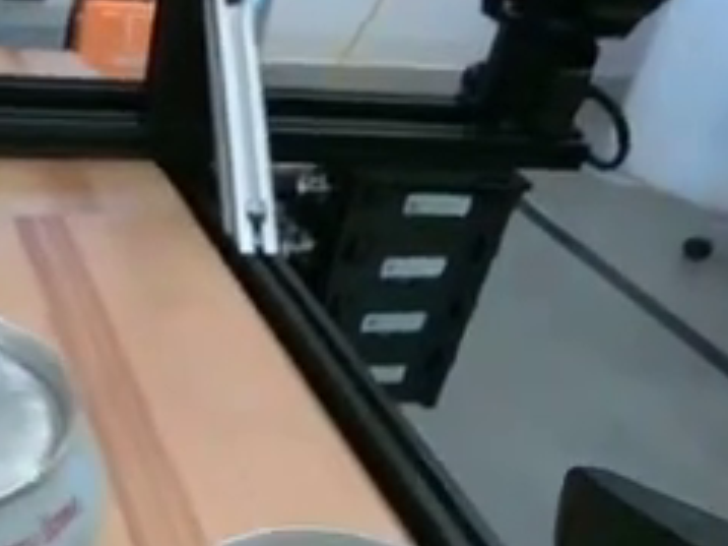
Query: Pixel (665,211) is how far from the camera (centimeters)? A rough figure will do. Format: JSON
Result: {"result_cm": 307}
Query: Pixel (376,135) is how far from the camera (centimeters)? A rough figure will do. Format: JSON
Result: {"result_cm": 61}
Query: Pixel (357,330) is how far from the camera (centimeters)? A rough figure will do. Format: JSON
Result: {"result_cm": 66}
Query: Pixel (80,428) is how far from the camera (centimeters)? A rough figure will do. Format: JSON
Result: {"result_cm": 15}
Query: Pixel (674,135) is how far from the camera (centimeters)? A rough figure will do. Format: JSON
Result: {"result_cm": 308}
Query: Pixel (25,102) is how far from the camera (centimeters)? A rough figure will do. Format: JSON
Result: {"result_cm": 54}
